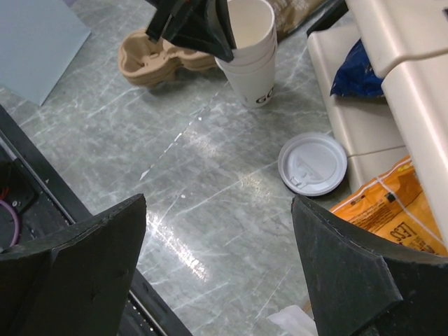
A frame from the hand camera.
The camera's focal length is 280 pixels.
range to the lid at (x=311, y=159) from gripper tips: 27.6 centimetres
